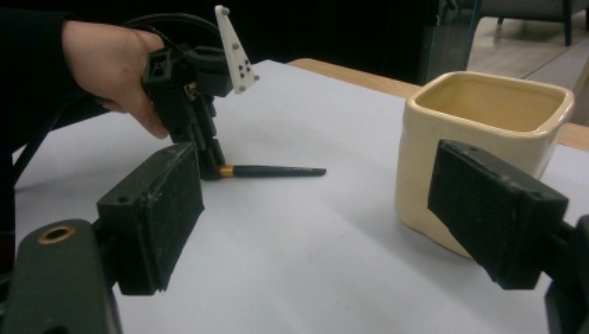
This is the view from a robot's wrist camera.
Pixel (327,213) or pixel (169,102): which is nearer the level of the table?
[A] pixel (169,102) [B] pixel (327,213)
B
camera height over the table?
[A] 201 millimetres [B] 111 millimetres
A
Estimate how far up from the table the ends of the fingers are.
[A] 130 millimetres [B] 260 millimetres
A
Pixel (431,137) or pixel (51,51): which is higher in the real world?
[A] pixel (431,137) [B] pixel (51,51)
B
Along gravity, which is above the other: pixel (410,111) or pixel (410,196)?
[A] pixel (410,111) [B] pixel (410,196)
A
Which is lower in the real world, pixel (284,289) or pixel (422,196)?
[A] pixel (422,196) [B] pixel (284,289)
B
